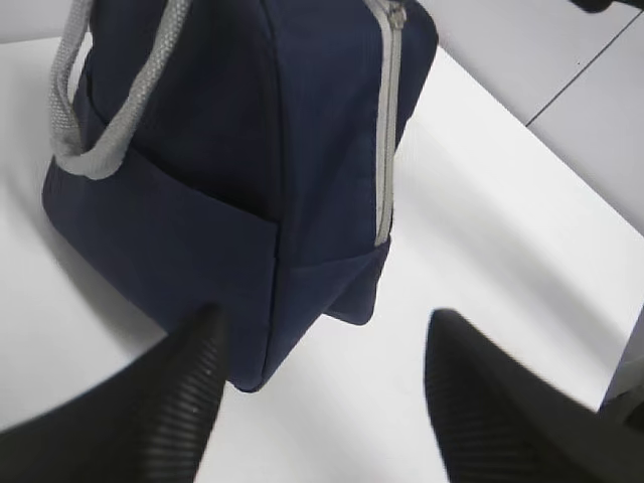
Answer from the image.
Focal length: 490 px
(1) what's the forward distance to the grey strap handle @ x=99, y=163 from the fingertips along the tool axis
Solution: About 0.126 m.
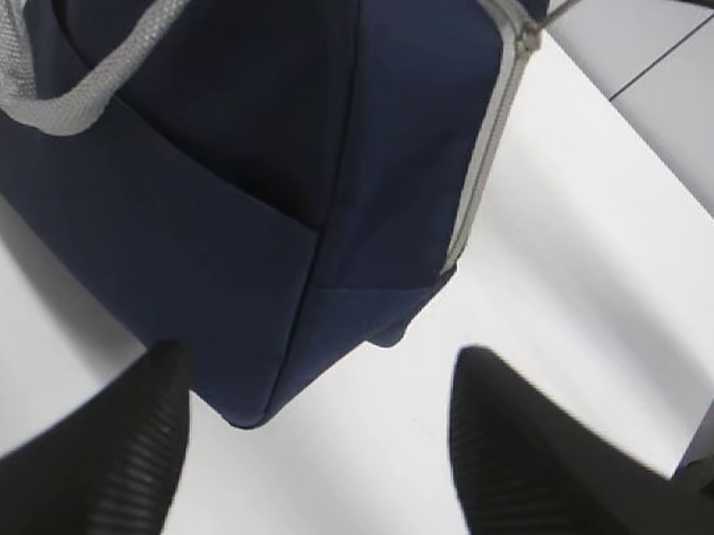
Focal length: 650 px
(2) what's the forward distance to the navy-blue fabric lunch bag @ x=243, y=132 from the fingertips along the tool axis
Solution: About 0.111 m.
